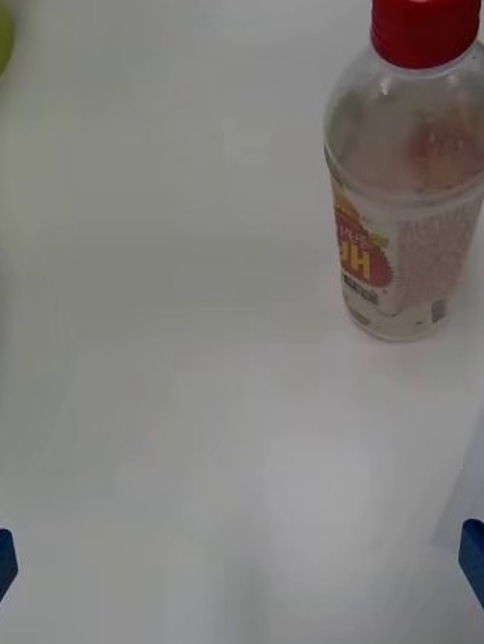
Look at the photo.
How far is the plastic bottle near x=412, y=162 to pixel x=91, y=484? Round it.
26 cm

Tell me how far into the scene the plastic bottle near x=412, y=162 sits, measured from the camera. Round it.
21 cm

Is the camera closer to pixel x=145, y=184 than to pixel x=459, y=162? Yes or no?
No

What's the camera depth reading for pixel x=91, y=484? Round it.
35 cm

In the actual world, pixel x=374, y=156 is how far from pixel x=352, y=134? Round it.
1 cm

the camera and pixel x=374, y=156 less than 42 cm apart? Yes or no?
Yes

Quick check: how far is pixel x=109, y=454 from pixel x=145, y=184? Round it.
19 cm

